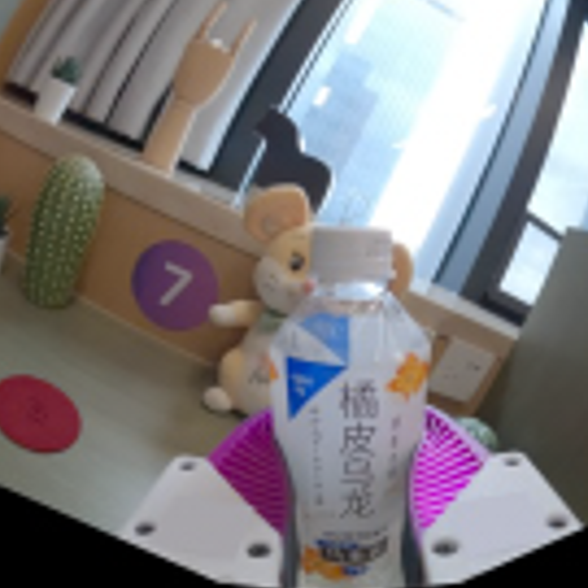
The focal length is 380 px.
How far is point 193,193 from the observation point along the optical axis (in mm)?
441

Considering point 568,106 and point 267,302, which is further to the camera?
point 568,106

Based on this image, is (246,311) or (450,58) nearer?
(246,311)

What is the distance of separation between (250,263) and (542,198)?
1108mm

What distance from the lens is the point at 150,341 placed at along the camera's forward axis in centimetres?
48.2

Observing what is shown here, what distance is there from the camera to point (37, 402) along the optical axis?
26.4 centimetres

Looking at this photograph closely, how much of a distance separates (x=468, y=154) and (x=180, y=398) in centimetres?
112.2

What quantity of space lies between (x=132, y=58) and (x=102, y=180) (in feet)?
1.378

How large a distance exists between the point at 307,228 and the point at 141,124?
0.505 m

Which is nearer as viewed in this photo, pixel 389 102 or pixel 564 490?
pixel 564 490

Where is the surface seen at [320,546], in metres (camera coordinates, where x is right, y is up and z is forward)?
(0.007, -0.101, 0.126)

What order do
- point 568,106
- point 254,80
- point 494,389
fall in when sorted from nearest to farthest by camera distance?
point 494,389 → point 254,80 → point 568,106

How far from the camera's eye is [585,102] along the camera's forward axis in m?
0.981

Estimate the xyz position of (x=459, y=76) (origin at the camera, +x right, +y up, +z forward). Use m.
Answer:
(0.520, 0.695, 0.995)

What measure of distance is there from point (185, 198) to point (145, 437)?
27.9 centimetres

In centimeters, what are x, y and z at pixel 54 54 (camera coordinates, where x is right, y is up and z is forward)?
(-52.5, 46.6, 54.6)

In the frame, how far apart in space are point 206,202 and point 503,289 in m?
0.988

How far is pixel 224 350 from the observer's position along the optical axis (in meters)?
0.503

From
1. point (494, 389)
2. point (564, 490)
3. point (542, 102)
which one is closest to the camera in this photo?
point (564, 490)

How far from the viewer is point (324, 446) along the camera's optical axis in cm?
11.1

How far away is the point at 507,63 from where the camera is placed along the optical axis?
0.991 metres

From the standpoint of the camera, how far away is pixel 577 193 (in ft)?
3.564

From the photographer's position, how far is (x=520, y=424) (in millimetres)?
442
